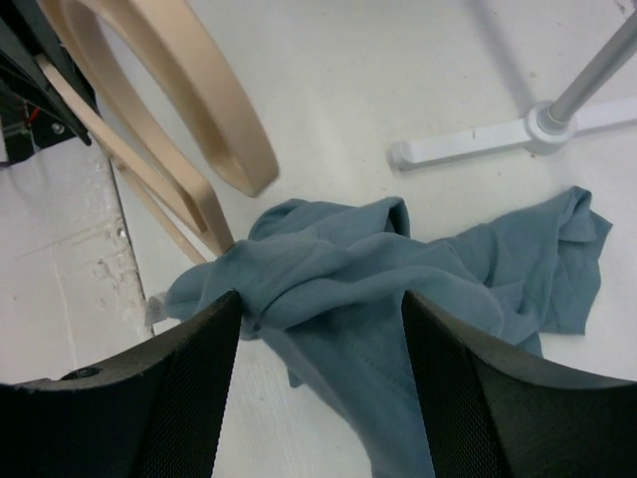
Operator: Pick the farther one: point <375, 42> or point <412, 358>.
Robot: point <375, 42>
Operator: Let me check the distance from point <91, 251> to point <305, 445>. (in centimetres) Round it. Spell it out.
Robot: thirty-four centimetres
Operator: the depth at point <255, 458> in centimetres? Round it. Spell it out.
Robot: forty-two centimetres
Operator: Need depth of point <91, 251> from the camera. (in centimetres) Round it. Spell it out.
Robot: forty-seven centimetres
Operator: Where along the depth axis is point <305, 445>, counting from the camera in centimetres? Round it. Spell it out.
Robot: forty-two centimetres
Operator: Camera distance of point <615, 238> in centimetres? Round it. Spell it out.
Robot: forty-four centimetres
